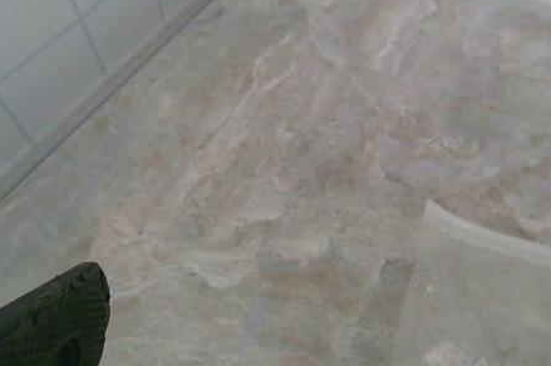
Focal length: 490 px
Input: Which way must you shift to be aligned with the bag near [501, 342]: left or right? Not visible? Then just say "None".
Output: right
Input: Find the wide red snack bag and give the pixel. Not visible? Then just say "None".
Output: None
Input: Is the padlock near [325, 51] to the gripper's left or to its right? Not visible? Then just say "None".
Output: None
